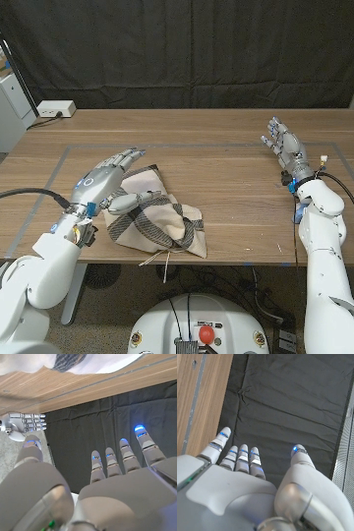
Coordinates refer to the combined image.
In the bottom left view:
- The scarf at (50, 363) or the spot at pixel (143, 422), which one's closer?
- The scarf at (50, 363)
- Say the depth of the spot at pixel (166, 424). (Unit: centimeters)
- About 69 cm
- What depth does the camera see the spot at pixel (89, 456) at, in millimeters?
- About 1014 mm
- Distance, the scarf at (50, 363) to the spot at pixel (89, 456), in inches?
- About 36 in
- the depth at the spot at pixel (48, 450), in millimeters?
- About 1285 mm
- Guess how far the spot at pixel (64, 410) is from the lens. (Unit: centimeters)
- About 102 cm
